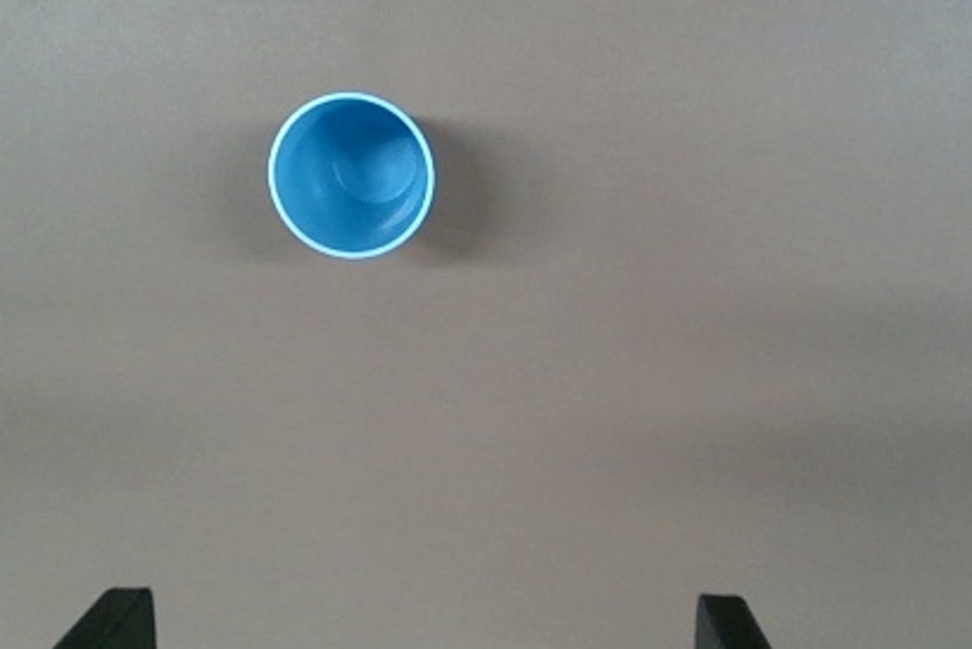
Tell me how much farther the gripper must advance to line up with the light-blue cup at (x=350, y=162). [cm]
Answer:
37.5
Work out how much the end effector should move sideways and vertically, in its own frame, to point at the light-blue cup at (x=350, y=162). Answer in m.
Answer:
left by 0.068 / up by 0.084
